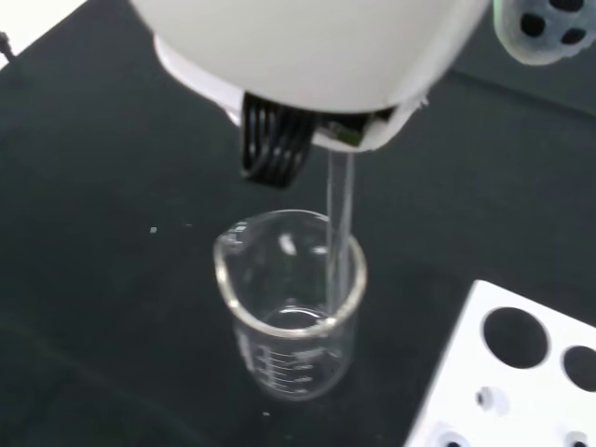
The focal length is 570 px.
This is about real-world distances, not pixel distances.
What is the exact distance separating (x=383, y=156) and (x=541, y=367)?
22.1 cm

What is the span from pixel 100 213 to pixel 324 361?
210 mm

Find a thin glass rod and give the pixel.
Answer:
[339,233]

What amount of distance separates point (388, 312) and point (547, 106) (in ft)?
0.761

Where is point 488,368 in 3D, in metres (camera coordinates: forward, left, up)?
(0.245, -0.080, -0.062)

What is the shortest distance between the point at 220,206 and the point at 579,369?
0.250 metres

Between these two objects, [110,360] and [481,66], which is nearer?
[110,360]

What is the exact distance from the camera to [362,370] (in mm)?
335

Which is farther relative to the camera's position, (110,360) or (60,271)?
(60,271)

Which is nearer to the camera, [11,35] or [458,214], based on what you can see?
[458,214]

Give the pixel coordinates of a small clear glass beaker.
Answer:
[291,306]

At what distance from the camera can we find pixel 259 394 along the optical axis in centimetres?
32.7

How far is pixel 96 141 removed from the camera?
44.6 centimetres

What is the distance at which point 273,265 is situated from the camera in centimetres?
30.8

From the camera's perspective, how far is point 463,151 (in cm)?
43.4

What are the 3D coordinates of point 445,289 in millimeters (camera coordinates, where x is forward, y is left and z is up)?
(365, -93, -42)

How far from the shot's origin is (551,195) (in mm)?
409

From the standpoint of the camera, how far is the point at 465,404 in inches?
9.36

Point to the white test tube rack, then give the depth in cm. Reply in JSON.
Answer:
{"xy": [507, 382], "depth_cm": 24.2}

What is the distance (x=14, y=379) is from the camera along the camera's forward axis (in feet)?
1.097
